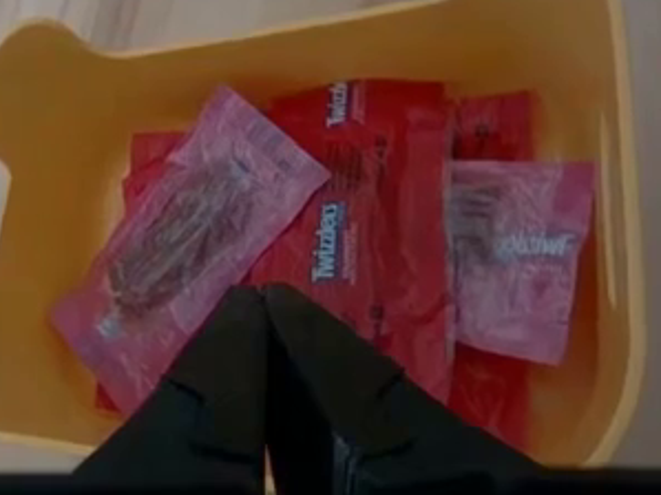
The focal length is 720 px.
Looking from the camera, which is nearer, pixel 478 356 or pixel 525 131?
pixel 478 356

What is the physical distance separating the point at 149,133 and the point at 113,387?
102 mm

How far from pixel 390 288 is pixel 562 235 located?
0.157 ft

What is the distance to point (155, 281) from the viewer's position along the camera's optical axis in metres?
0.25

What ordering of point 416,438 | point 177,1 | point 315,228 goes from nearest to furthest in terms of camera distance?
point 416,438 → point 315,228 → point 177,1

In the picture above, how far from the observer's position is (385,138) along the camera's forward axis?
0.24m

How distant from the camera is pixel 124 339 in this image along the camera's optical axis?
0.820 ft

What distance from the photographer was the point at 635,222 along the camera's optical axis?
0.498 feet

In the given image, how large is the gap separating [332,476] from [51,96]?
8.98 inches

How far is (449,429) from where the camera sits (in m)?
0.07

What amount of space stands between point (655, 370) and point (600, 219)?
0.04 meters

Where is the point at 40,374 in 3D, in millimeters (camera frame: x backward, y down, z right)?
(-251, 47, -105)

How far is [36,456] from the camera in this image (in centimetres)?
27.7

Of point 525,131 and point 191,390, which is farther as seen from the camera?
point 525,131

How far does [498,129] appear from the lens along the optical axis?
0.24m

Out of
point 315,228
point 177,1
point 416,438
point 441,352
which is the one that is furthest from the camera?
point 177,1

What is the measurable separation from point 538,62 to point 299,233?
88 mm

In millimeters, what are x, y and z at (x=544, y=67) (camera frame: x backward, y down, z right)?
(-227, -54, 63)

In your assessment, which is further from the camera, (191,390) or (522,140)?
(522,140)

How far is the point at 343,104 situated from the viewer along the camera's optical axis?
0.25 metres

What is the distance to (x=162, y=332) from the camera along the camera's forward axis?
0.802 feet

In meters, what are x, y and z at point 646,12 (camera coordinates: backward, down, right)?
(-0.247, -0.076, 0.099)

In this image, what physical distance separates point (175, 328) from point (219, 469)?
19.0 centimetres
